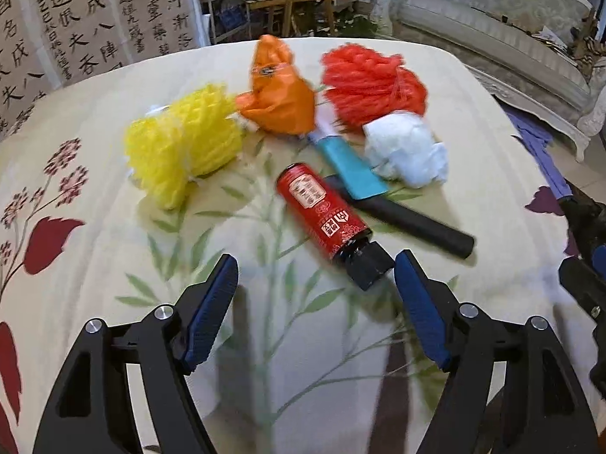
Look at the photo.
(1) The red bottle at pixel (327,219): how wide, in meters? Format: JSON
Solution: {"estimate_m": 0.022}
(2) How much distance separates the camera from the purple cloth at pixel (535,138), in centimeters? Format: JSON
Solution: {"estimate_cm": 112.2}
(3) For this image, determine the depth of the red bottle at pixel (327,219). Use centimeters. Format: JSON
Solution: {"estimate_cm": 12.1}
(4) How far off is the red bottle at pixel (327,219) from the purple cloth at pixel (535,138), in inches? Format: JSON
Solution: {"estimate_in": 64.3}
